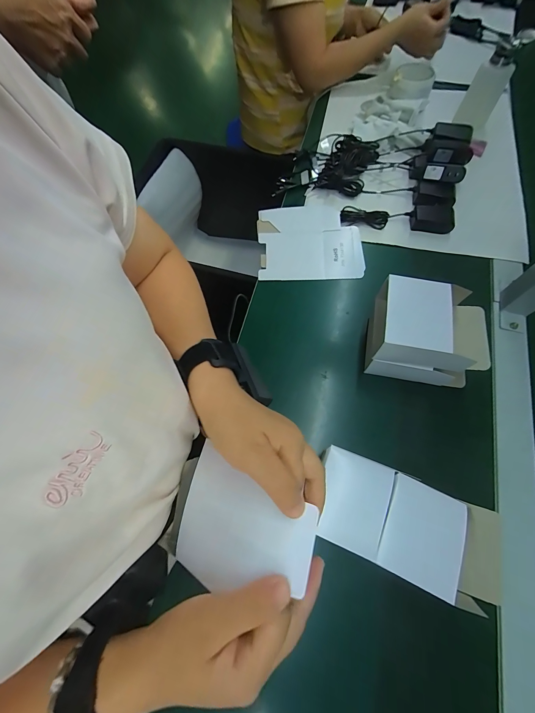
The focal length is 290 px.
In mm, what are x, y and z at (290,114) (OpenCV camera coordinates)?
(65, -686, 824)

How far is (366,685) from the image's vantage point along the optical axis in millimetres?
555

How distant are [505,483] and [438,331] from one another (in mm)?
348

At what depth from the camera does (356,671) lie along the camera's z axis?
573 mm

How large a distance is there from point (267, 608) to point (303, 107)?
40.34 inches

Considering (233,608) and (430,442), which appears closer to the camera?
(233,608)

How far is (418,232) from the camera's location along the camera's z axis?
1.813 ft

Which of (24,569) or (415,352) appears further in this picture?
(415,352)

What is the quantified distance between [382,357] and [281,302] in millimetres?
204

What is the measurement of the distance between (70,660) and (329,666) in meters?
0.620

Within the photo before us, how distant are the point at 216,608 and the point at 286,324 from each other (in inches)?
15.73

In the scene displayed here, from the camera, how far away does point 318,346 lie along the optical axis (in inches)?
19.76

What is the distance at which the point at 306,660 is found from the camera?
0.579 m

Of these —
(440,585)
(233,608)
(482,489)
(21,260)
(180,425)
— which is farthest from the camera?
(482,489)

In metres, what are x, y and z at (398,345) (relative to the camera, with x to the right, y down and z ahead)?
(0.161, -0.014, 0.357)

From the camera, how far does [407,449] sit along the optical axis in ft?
1.840

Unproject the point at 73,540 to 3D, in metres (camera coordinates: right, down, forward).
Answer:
(-0.102, 0.097, 0.154)

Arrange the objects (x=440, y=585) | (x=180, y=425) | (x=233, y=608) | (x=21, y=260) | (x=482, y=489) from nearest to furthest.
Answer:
(x=21, y=260)
(x=233, y=608)
(x=180, y=425)
(x=440, y=585)
(x=482, y=489)

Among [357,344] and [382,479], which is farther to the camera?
[357,344]

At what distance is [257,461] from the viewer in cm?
19.1

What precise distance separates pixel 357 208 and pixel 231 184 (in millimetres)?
514

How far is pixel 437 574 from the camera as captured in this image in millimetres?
310

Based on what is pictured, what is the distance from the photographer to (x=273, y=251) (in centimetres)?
54.3
